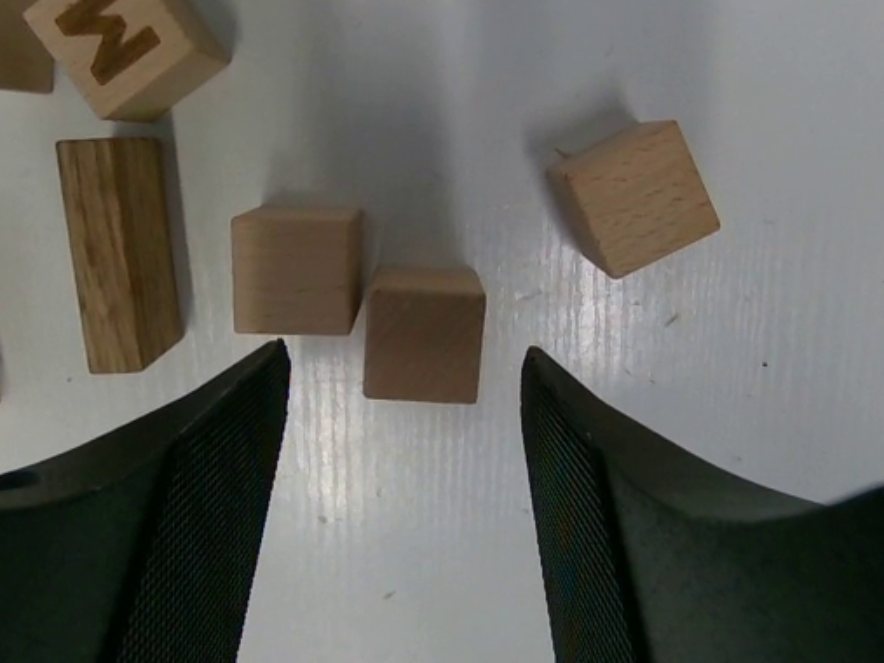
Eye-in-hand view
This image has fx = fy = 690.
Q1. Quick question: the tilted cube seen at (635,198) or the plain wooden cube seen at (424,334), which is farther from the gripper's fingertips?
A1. The tilted cube

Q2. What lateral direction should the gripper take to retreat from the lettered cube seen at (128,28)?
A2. Right

